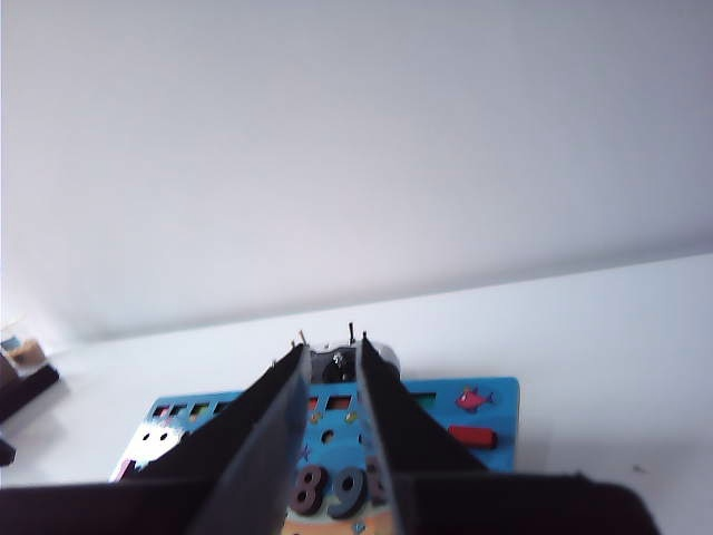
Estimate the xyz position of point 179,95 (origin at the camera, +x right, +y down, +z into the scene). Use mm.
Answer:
(-251, -234, 698)

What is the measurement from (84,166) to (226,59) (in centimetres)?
37.5

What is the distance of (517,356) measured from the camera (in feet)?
1.70

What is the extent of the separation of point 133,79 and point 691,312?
0.74m

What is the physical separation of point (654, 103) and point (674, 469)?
0.34 m

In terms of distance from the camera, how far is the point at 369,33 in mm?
553

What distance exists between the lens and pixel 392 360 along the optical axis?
0.52m

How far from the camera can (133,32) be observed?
26.46 inches

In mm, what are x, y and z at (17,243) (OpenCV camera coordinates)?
(-717, -46, 1054)

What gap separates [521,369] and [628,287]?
0.16 metres

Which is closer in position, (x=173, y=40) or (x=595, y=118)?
(x=595, y=118)

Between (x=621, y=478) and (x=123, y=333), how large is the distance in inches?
39.61

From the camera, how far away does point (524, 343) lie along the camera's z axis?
530 millimetres

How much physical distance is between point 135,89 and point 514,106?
523mm

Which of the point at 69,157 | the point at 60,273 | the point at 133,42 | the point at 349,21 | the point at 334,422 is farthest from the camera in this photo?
the point at 60,273

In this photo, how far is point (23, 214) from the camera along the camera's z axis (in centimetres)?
99.4

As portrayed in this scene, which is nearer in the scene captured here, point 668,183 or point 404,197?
point 668,183

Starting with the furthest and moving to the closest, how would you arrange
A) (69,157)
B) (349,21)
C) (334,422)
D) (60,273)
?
1. (60,273)
2. (69,157)
3. (349,21)
4. (334,422)

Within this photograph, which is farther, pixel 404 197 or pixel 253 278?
pixel 253 278

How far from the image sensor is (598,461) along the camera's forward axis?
37.2 cm

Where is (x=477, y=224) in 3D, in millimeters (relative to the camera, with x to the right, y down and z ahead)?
(143, -52, 634)

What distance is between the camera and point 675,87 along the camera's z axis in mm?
475

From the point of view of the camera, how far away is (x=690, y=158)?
50.1 cm
